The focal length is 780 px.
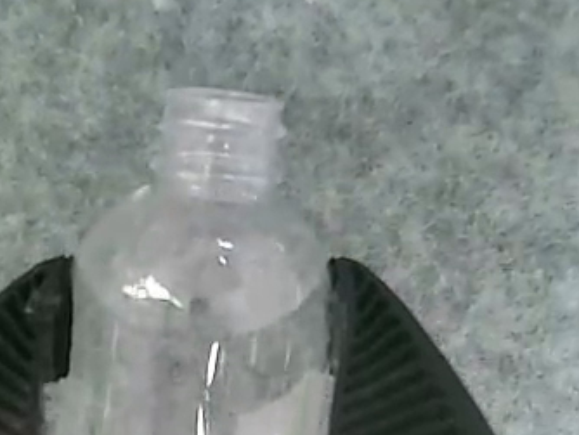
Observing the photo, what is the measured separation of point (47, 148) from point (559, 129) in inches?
3.98

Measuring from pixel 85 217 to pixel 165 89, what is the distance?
1.13 inches

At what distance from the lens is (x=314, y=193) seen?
0.155 m

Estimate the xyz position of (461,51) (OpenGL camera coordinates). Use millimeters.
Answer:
(33, 32, -152)

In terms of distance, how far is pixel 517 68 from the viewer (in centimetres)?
15.6

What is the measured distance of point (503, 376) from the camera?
7.01 inches

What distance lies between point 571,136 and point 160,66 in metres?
0.084

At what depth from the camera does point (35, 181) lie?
0.463 feet

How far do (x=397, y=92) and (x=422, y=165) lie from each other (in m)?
0.016

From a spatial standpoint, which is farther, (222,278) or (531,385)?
(531,385)

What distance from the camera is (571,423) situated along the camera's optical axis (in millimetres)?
186

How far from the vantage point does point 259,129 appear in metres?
0.144

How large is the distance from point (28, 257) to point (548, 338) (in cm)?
11.1

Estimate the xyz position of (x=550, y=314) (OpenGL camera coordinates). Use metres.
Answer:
(0.056, -0.021, -0.176)

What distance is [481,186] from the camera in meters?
0.162

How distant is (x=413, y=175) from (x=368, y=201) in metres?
0.010

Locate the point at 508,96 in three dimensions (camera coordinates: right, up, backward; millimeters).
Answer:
(43, 24, -157)

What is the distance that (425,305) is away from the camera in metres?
0.169

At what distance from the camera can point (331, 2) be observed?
0.143m
